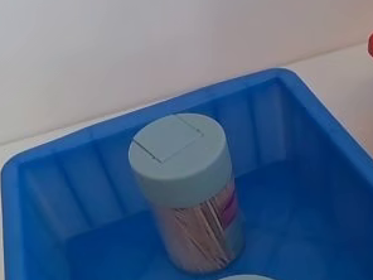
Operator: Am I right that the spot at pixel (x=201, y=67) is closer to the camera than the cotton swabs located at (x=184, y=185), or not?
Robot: no
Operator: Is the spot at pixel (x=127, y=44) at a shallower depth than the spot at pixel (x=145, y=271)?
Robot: no
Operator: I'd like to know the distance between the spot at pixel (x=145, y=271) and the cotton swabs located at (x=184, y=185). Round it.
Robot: The distance is about 9 centimeters.
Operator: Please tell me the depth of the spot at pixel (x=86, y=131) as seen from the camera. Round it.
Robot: It's about 29 centimeters away.
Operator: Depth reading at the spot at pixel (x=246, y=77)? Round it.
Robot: I'd estimate 30 centimeters.
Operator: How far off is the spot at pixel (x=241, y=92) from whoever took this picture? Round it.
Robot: Somewhere near 30 centimeters.
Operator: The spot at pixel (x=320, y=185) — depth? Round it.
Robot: Maybe 28 centimeters.
